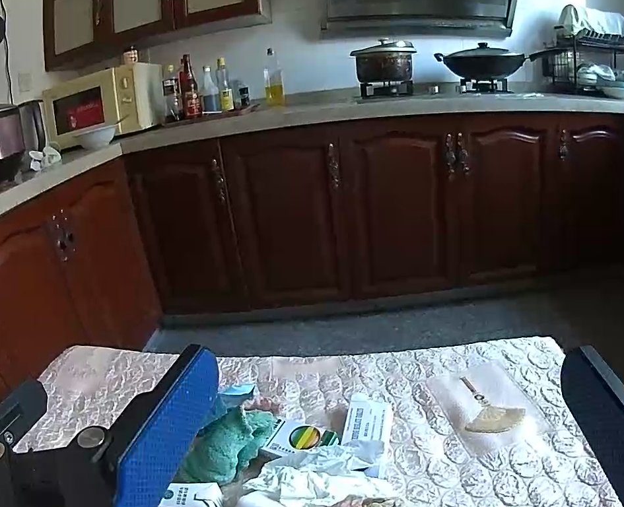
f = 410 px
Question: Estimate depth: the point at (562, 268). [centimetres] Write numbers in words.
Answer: one hundred forty-eight centimetres

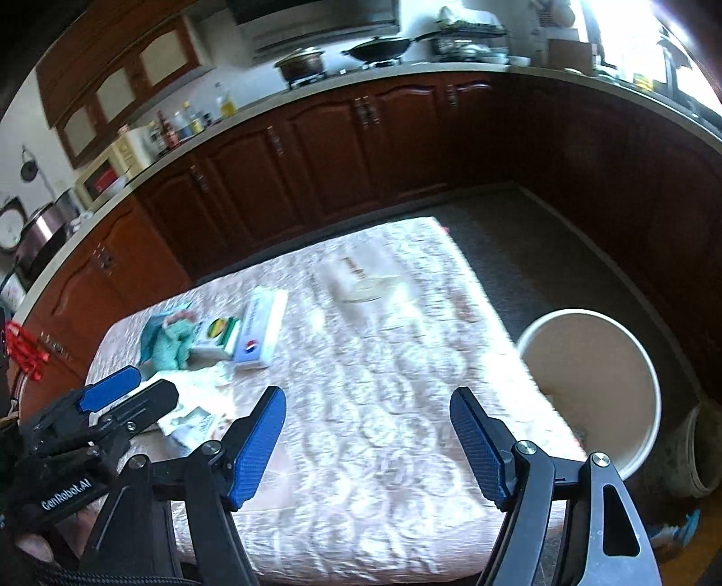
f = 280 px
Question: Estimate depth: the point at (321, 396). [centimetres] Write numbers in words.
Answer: twenty-seven centimetres

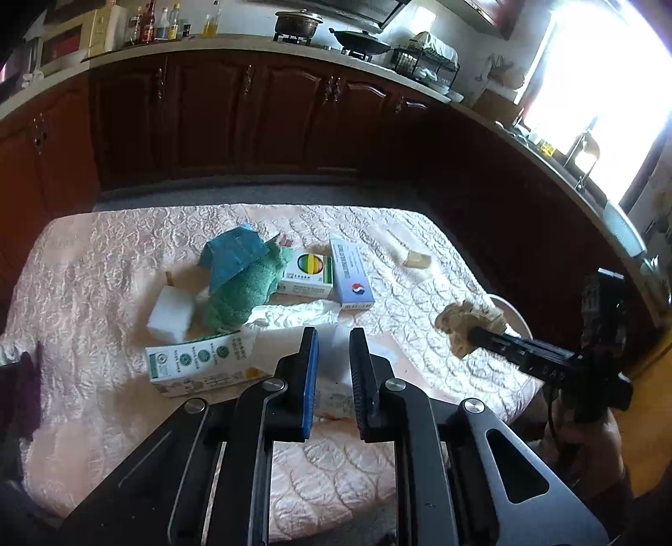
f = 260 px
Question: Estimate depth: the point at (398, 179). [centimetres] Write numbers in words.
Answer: one hundred seventy-five centimetres

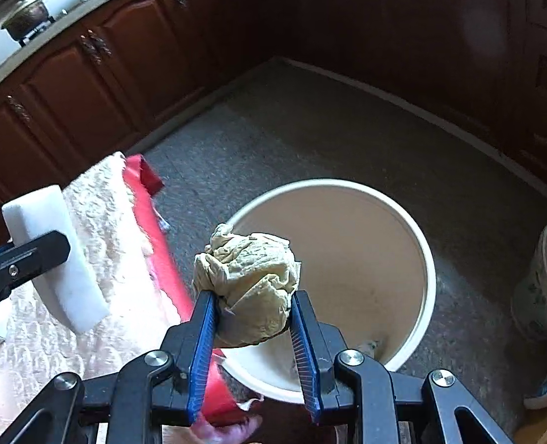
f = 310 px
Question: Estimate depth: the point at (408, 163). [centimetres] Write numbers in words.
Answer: ninety-six centimetres

